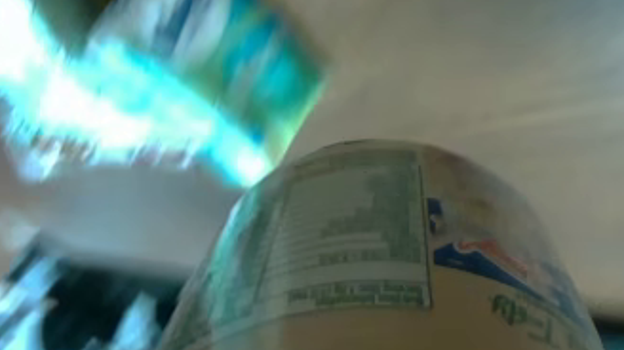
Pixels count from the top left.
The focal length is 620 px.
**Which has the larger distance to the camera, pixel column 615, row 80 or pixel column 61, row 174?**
pixel column 61, row 174

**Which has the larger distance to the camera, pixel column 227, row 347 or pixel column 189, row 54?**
pixel column 189, row 54

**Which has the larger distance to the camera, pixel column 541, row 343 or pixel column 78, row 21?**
pixel column 78, row 21

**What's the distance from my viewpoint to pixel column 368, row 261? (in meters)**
0.08

